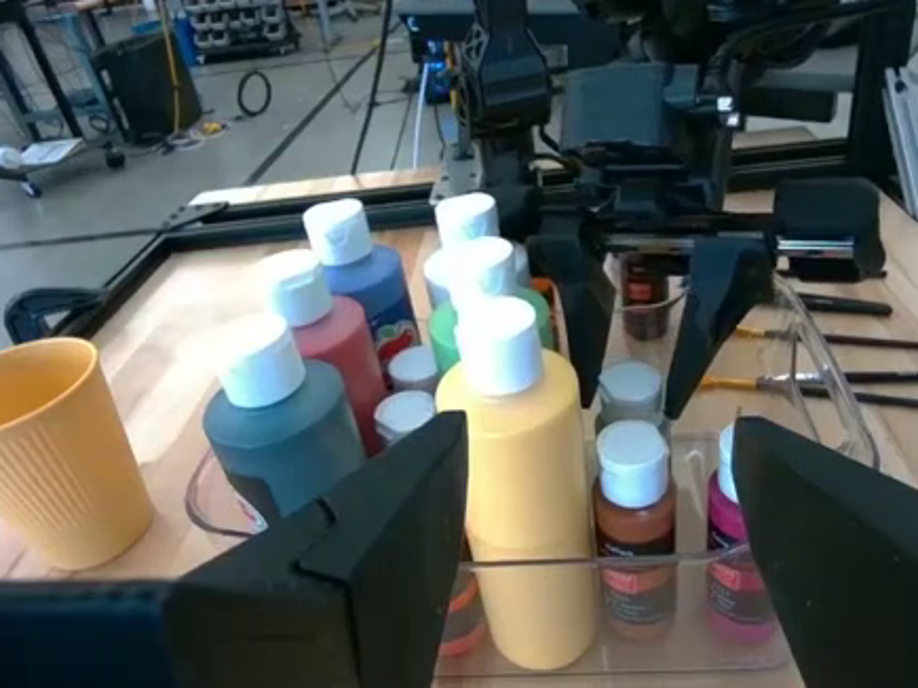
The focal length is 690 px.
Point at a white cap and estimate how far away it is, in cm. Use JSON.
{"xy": [629, 444], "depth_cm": 25.7}
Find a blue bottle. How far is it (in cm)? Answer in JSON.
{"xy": [361, 264], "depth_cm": 31.7}
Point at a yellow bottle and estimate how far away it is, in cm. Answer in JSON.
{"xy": [507, 387], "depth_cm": 22.1}
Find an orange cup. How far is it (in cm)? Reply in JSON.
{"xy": [72, 503], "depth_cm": 34.2}
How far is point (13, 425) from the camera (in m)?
0.305
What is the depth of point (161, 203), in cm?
328.2
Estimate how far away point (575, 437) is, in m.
0.238
